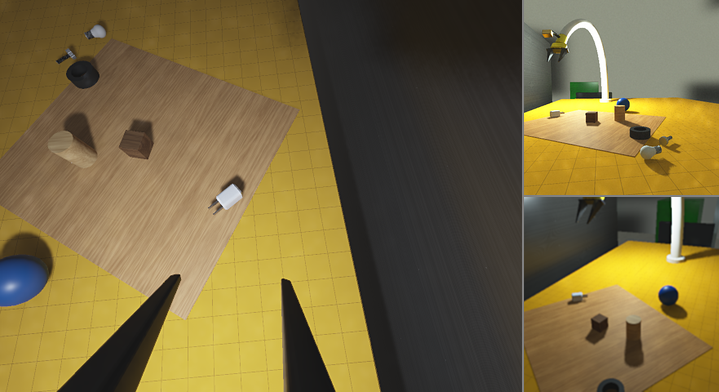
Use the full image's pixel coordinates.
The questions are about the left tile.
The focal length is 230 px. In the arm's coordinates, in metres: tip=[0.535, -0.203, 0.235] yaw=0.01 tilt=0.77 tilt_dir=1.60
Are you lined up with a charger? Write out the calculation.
Charger: pixel (227, 197)
Going straight down, the gripper lands at: (258, 275)
Error right in the image ≈ -0.050 m
Error up in the image ≈ 0.108 m
Image right, in the arm's axes = (cos(yaw), sin(yaw)) = (cos(0.01), sin(0.01)) = (1.000, 0.010)
Image up, in the arm's axes = (-sin(yaw), cos(yaw)) = (-0.010, 1.000)
Move = error right × image right + error up × image up = -0.050 × (1.000, 0.010) + 0.108 × (-0.010, 1.000) = (-0.051, 0.107) m
New position = tip + move = (0.535, -0.203) + (-0.051, 0.107) = (0.484, -0.096) m
Length of the move = √((-0.051)² + 0.107²) = 0.119 m
Lined up (within 0.02 m)? 0.119 ≥ 0.02, so no
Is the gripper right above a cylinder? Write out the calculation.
Cylinder: pixel (72, 149)
Going straight down, the gripper lands at: (258, 275)
Error right in the image ≈ -0.295 m
Error up in the image ≈ 0.174 m
Image right, in the arm's axes = (cos(yaw), sin(yaw)) = (cos(0.01), sin(0.01)) = (1.000, 0.010)
Image up, in the arm's axes = (-sin(yaw), cos(yaw)) = (-0.010, 1.000)
Move = error right × image right + error up × image up = -0.295 × (1.000, 0.010) + 0.174 × (-0.010, 1.000) = (-0.297, 0.171) m
New position = tip + move = (0.535, -0.203) + (-0.297, 0.171) = (0.238, -0.032) m
Length of the move = √((-0.297)² + 0.171²) = 0.343 m
Lined up (within 0.02 m)? 0.343 ≥ 0.02, so no
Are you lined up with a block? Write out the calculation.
Block: pixel (136, 145)
Going straight down, the gripper lands at: (258, 275)
Error right in the image ≈ -0.204 m
Error up in the image ≈ 0.191 m
Image right, in the arm's axes = (cos(yaw), sin(yaw)) = (cos(0.01), sin(0.01)) = (1.000, 0.010)
Image up, in the arm's axes = (-sin(yaw), cos(yaw)) = (-0.010, 1.000)
Move = error right × image right + error up × image up = -0.204 × (1.000, 0.010) + 0.191 × (-0.010, 1.000) = (-0.206, 0.189) m
New position = tip + move = (0.535, -0.203) + (-0.206, 0.189) = (0.329, -0.014) m
Length of the move = √((-0.206)² + 0.189²) = 0.280 m
Lined up (within 0.02 m)? 0.280 ≥ 0.02, so no
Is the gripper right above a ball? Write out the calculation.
Ball: pixel (21, 278)
Going straight down, the gripper lands at: (258, 275)
Error right in the image ≈ -0.301 m
Error up in the image ≈ -0.016 m
Image right, in the arm's axes = (cos(yaw), sin(yaw)) = (cos(0.01), sin(0.01)) = (1.000, 0.010)
Image up, in the arm's axes = (-sin(yaw), cos(yaw)) = (-0.010, 1.000)
Move = error right × image right + error up × image up = -0.301 × (1.000, 0.010) + (-0.016) × (-0.010, 1.000) = (-0.301, -0.019) m
New position = tip + move = (0.535, -0.203) + (-0.301, -0.019) = (0.234, -0.222) m
Length of the move = √((-0.301)² + (-0.019)²) = 0.302 m
Lined up (within 0.02 m)? 0.302 ≥ 0.02, so no
